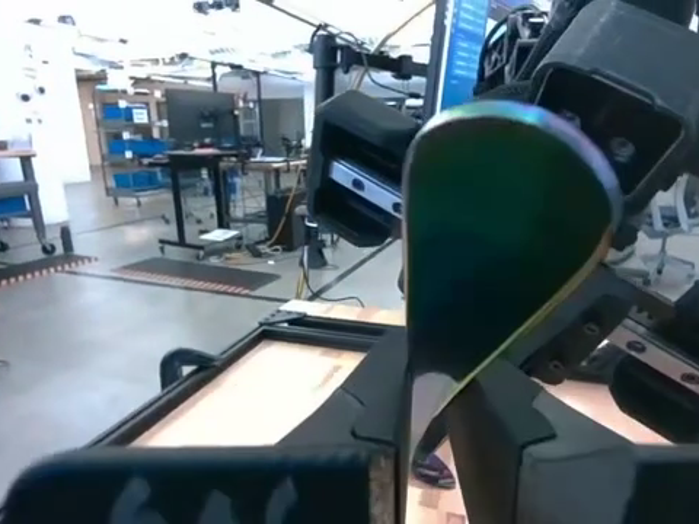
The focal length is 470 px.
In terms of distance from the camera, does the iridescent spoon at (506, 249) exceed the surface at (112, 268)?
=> no
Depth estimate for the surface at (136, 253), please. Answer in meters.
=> 4.521 m
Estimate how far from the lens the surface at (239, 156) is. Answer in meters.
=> 4.451 m
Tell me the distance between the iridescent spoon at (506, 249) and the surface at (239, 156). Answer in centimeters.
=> 460.5 cm
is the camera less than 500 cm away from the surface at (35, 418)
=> yes
